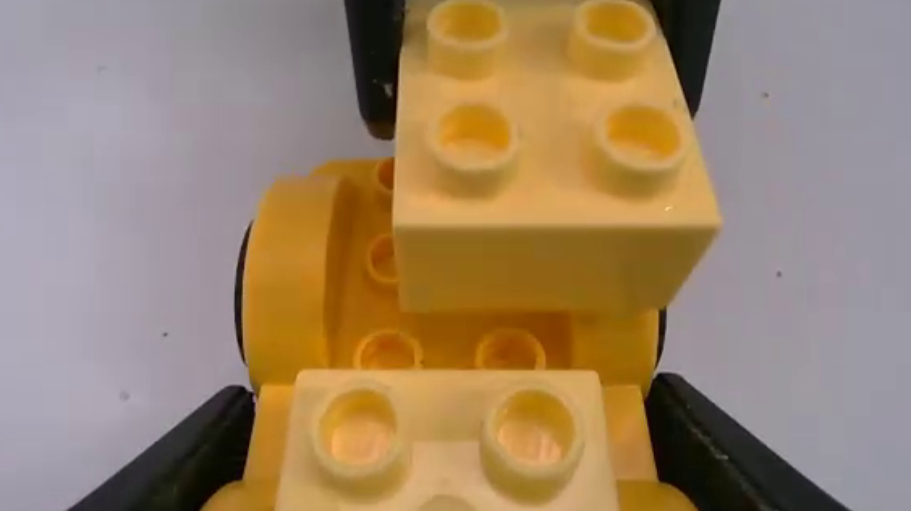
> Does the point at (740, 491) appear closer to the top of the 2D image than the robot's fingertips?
no
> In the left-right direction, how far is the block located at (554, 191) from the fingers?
right 0.4 inches
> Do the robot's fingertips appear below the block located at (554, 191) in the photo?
yes
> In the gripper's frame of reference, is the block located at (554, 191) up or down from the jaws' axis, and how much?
up 1.8 inches
